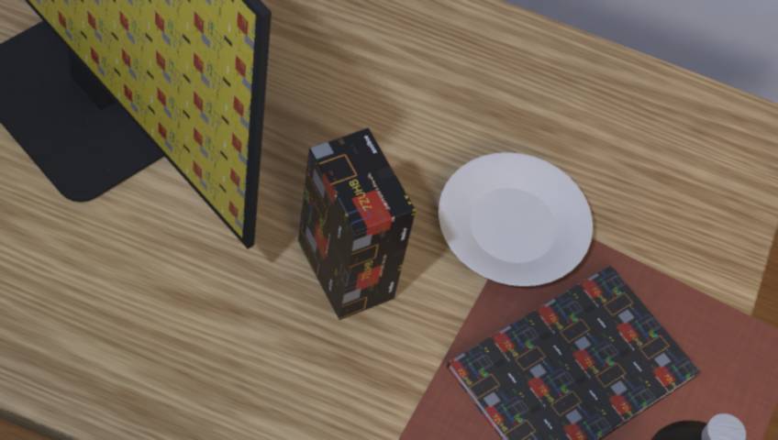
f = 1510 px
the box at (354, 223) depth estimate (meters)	1.37
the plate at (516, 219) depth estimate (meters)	1.60
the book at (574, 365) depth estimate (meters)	1.50
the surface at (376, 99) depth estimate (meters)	1.66
